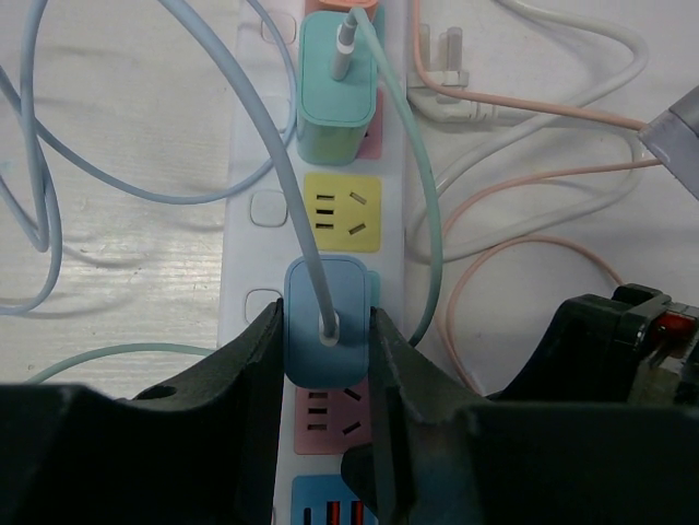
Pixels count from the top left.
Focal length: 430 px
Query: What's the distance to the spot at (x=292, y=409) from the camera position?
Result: About 170 mm from the camera.
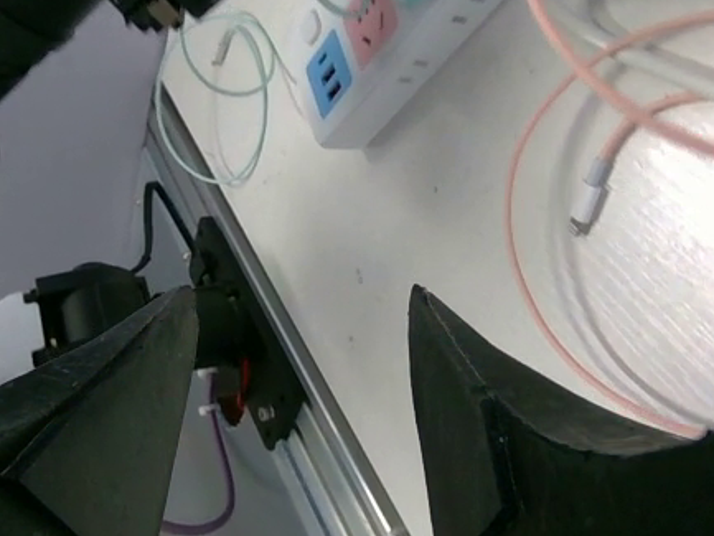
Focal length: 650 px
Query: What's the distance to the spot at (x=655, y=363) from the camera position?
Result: About 229 mm from the camera.
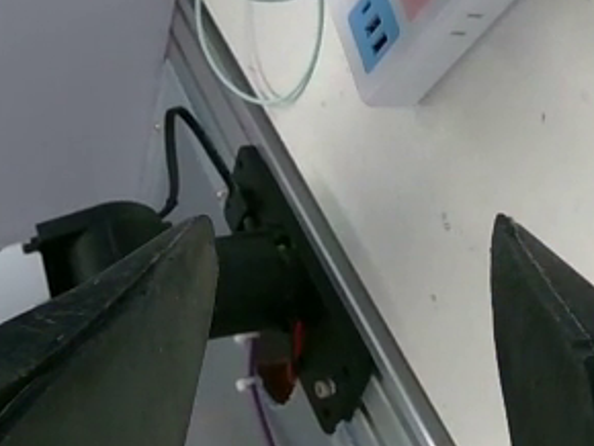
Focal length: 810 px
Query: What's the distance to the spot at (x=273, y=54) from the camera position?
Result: About 542 mm from the camera.
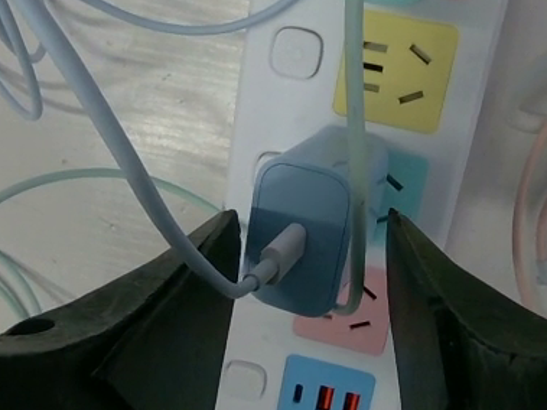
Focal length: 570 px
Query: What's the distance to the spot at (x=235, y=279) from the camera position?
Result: About 146 mm from the camera.
